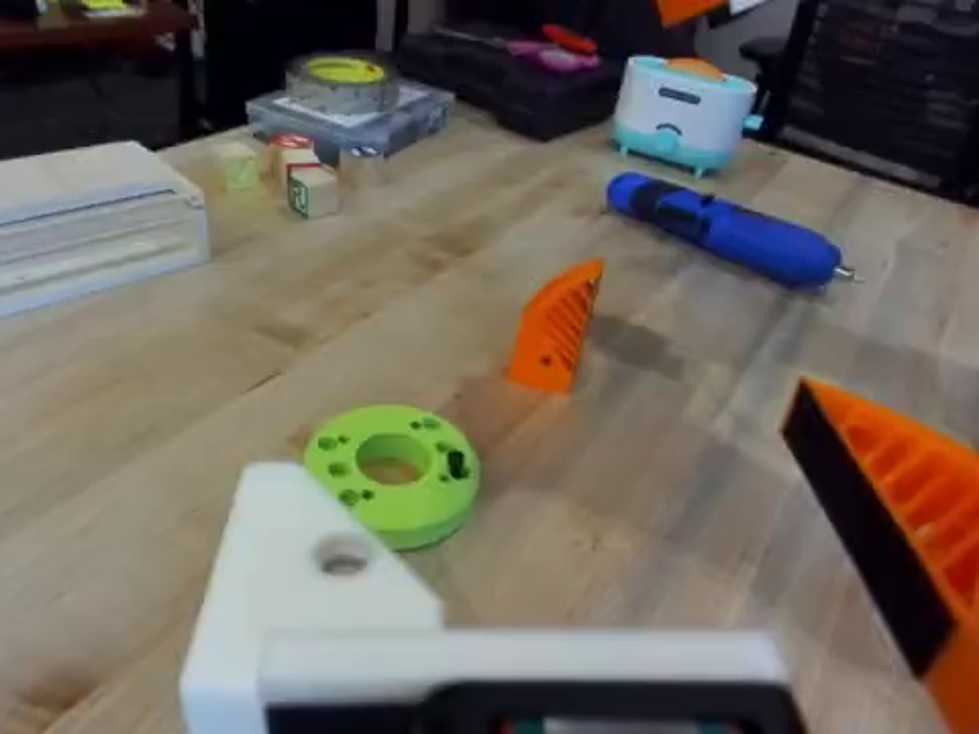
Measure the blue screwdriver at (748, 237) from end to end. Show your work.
True span ≈ 22.6 cm
Edge pixels: (611, 182), (855, 280)
Apparent span = sqrt((855 - 611)^2 + (280 - 182)^2) = 263 px
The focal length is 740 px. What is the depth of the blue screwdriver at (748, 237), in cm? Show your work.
Distance = focal length * true span / apparent span = 740 * 22.6 / 263 = 63.6 cm
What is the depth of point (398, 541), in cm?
34.5
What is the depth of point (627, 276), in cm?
59.5
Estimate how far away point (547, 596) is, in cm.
34.2
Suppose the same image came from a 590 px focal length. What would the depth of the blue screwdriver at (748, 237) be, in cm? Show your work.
Distance = focal length * true span / apparent span = 590 * 22.6 / 263 = 50.7 cm
